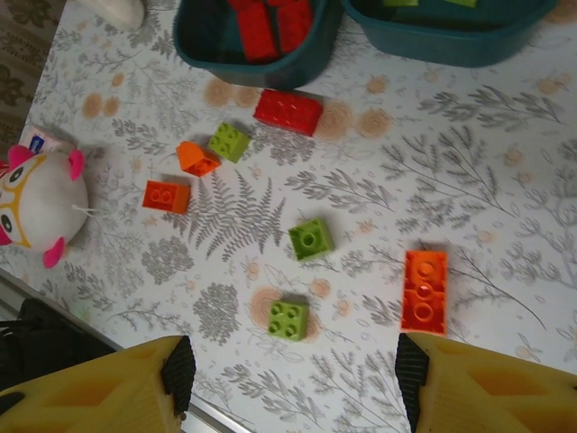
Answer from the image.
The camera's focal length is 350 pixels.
**Question:** How much more forward travel do the fingers need to be level with the plush doll at (36, 207)? Measure in inches. Tell me briefly.
**Answer:** About 11.6 inches along the axis.

**Question:** How far left or right should I steer the arm to line up with the plush doll at (36, 207)? Measure in inches. Tell me briefly.
**Answer:** 11.3 inches to the left, more or less.

